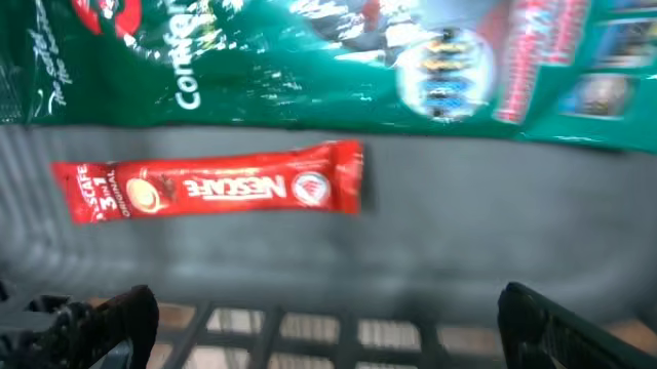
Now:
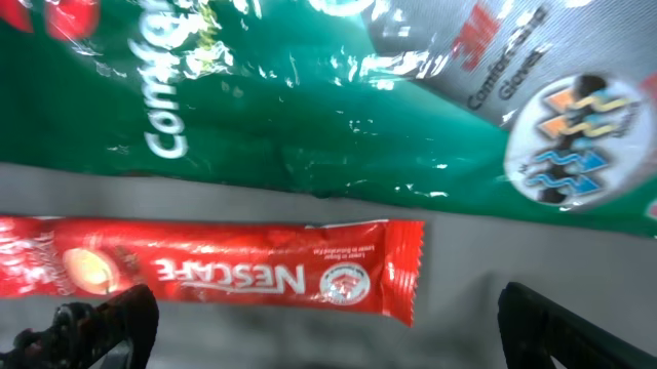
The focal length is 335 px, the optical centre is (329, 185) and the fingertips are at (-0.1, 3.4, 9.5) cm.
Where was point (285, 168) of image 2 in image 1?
[264, 109]
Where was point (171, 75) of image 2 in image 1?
[187, 52]
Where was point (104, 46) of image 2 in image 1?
[146, 38]
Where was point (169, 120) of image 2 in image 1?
[189, 82]
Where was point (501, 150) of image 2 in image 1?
[397, 83]
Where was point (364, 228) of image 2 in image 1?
[320, 147]
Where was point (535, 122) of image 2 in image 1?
[415, 63]
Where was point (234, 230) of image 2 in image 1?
[234, 156]
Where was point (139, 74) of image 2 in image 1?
[169, 53]
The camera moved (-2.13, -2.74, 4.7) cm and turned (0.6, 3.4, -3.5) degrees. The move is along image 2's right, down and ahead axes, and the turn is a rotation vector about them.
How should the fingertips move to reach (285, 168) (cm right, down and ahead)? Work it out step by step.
Match in image 1: (264, 109)
Lens distortion: small
With the camera's turn undone = (264, 109) rotated by (-0.6, -3.4, 3.5) degrees = (248, 107)
Disparity in y = 107 − 168 = -61 px
Pixels from centre = 107 − 185 = -78 px
Depth = (focal length × move down − pixels from centre × move ahead) ÷ disparity = (335 × (-2.74) − (-78) × 4.7) ÷ (-61) = (-917.9 − (-366.6)) ÷ (-61) = -551.3 ÷ (-61) = 9.0 cm
Right of the camera = (x − centre x) × depth ÷ focal length = (285 − 329) × 9.0 ÷ 335 = -1.2 cm
Down from the camera = (y − centre y) × depth ÷ focal length = (168 − 185) × 9.0 ÷ 335 = -0.5 cm
Offset = (right, down, depth) − fingertips = (-1.2, -0.5, 9.0) − (-0.1, 3.4, 9.5) = (-1.1, -3.9, -0.5) cm
Between the fingers? no
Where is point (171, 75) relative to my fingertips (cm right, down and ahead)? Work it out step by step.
Match in image 1: (187, 52)
Lens distortion: small
With the camera's turn undone = (187, 52) rotated by (-0.6, -3.4, 3.5) degrees = (172, 43)
Disparity in y = 43 − 75 = -32 px
Pixels from centre = 43 − 185 = -142 px
Depth = (focal length × move down − pixels from centre × move ahead) ÷ disparity = (335 × (-2.74) − (-142) × 4.7) ÷ (-32) = (-917.9 − (-667.4)) ÷ (-32) = -250.5 ÷ (-32) = 7.8 cm
Right of the camera = (x − centre x) × depth ÷ focal length = (171 − 329) × 7.8 ÷ 335 = -3.7 cm
Down from the camera = (y − centre y) × depth ÷ focal length = (75 − 185) × 7.8 ÷ 335 = -2.6 cm
Offset = (right, down, depth) − fingertips = (-3.7, -2.6, 7.8) − (-0.1, 3.4, 9.5) = (-3.6, -6.0, -1.7) cm
Between the fingers? no
